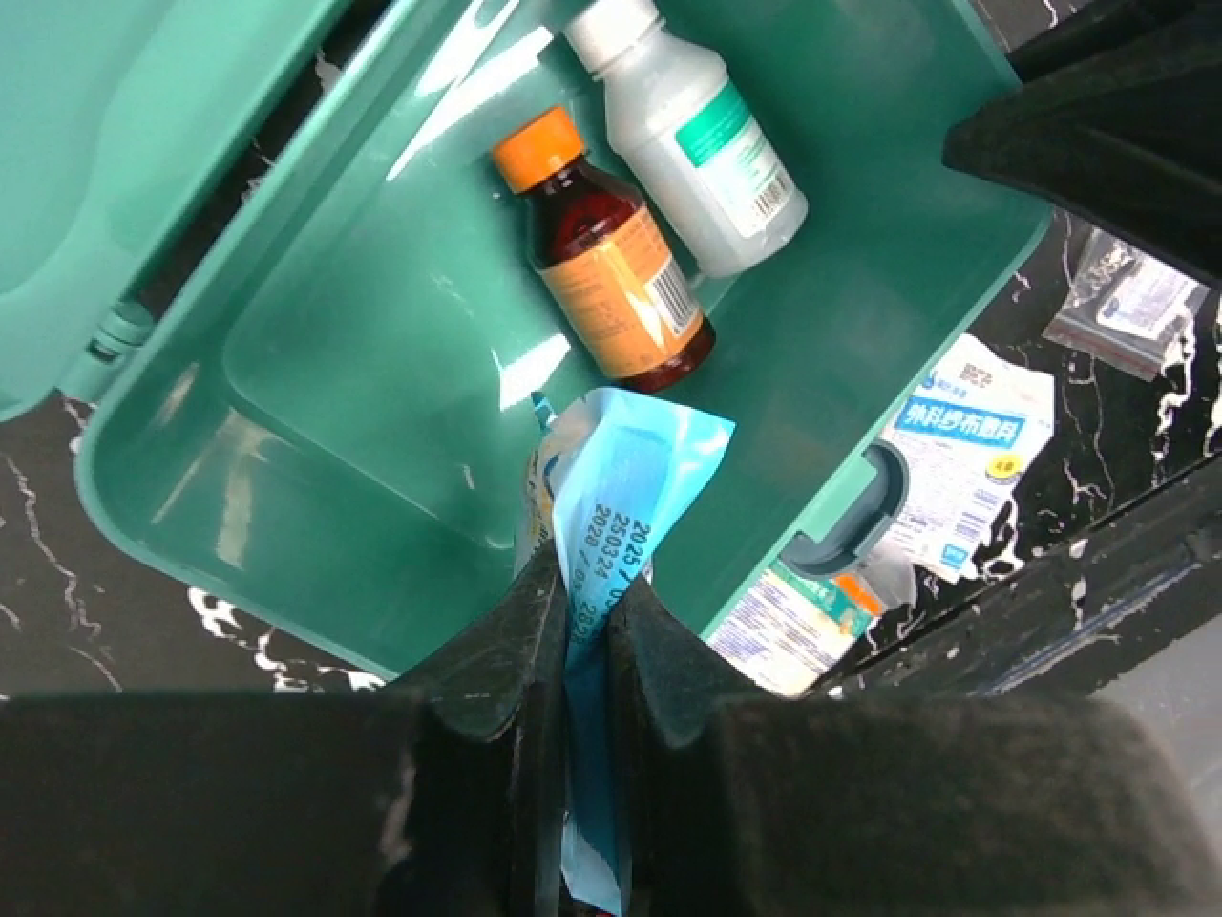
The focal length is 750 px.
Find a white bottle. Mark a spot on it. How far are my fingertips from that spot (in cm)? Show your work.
Where the fingertips would meet: pixel (588, 559), depth ≈ 14.9 cm
White bottle: pixel (680, 125), depth ≈ 23.9 cm
Forward = object depth - fingertip depth = 23.9 - 14.9 = 9.0 cm
Right of the fingertips ≈ 2.9 cm
Down from the fingertips ≈ -12.8 cm
Distance = sqrt(forward^2 + right^2 + down^2) = sqrt(9.0^2 + 2.9^2 + (-12.8)^2) = 15.9 cm
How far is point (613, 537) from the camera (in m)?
0.110
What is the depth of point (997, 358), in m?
0.345
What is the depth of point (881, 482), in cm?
23.2
